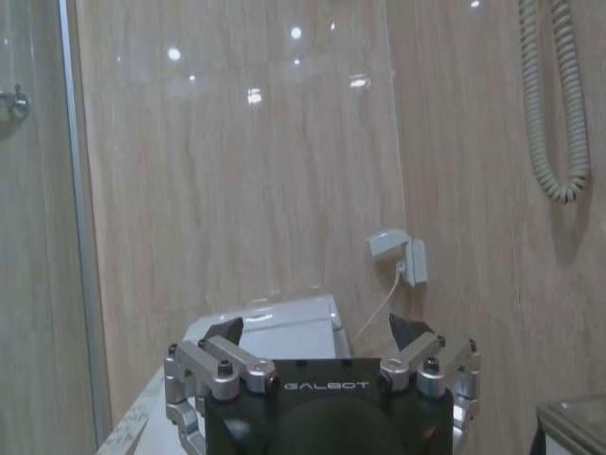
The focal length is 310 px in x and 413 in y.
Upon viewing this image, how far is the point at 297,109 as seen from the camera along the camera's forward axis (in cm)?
101.4

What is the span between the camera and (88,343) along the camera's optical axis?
94.2cm

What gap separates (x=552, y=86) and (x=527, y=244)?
0.174 metres

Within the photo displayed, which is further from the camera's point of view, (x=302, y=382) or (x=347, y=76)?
(x=347, y=76)

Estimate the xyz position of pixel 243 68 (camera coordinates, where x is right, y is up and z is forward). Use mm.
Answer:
(-210, 409, 1027)

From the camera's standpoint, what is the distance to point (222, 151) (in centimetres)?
102.2

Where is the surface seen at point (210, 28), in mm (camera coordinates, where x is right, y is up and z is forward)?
(-323, 511, 1028)

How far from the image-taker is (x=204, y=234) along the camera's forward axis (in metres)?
1.014

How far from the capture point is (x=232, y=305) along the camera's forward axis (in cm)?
99.7

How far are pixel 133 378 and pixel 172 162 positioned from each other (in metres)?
0.543

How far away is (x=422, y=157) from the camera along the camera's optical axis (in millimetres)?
863

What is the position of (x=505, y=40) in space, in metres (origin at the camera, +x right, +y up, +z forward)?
(0.309, 0.220, 0.467)

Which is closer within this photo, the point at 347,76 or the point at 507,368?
the point at 507,368

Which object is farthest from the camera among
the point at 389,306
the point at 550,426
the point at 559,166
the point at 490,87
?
the point at 389,306

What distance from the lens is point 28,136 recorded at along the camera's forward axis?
0.892 meters

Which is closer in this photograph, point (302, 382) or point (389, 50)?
point (302, 382)

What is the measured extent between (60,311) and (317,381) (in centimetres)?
108.9

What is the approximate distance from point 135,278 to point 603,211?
1.124 metres

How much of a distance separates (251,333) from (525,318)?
1.669 feet

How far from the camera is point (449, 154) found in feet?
2.292

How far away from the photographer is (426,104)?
0.794 metres

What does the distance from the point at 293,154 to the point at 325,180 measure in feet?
0.413

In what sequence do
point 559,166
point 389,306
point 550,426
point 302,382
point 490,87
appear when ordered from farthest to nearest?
point 389,306 > point 490,87 > point 559,166 > point 550,426 > point 302,382
